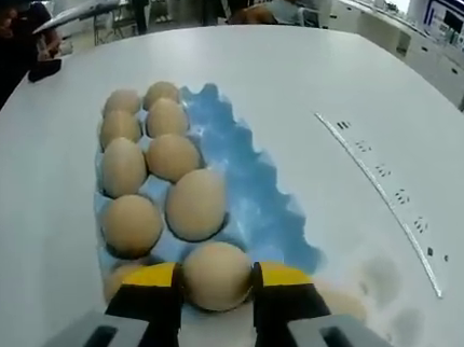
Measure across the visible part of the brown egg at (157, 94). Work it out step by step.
True span ~ 3.9 cm
Edges: (143, 98), (177, 89)
Apparent span = sqrt((177 - 143)**2 + (98 - 89)**2) = 35 px
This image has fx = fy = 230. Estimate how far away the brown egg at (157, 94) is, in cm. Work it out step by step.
Depth = focal length * true span / apparent span = 230 * 3.9 / 35 = 25.6 cm
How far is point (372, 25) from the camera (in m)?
2.046
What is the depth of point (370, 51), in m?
0.576
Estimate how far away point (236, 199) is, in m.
0.170
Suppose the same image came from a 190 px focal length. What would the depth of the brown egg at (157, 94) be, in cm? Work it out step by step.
Depth = focal length * true span / apparent span = 190 * 3.9 / 35 = 21.2 cm
